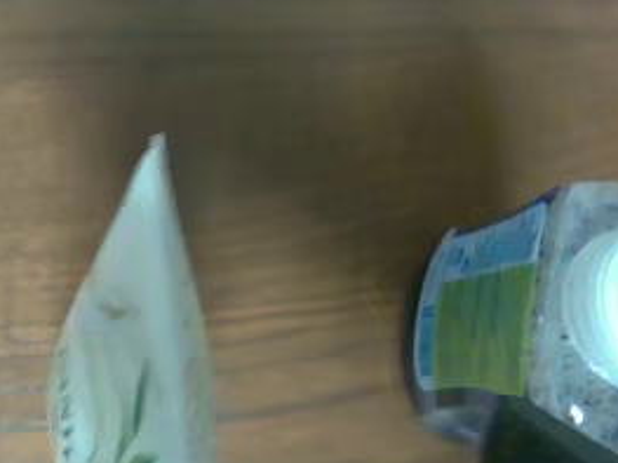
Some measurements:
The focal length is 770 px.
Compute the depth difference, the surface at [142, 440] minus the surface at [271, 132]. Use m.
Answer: -0.216 m
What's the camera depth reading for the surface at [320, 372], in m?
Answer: 0.309 m
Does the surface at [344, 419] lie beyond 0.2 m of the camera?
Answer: Yes
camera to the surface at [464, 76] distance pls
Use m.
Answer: 0.350 m
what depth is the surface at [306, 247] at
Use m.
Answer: 0.317 m
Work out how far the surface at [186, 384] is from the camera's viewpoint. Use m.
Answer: 0.102 m
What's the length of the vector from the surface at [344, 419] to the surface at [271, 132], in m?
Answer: 0.117 m
